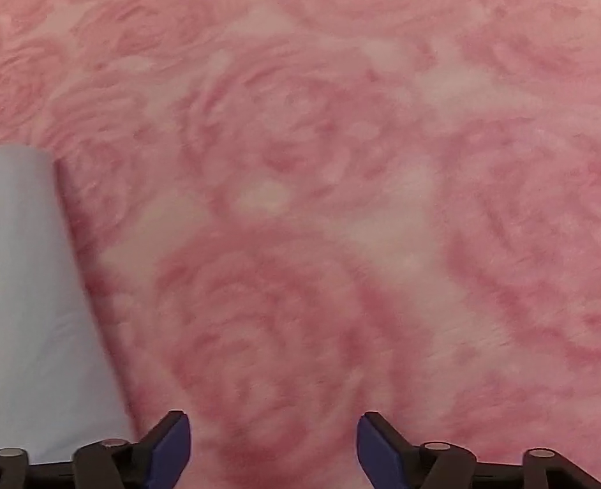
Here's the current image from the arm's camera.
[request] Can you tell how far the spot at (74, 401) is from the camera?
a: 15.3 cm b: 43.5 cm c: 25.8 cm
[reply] a
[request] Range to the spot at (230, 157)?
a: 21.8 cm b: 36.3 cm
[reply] a
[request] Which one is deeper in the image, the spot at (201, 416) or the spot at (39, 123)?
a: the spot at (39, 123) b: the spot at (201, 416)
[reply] a
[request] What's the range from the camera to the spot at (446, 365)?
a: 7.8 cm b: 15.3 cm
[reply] b
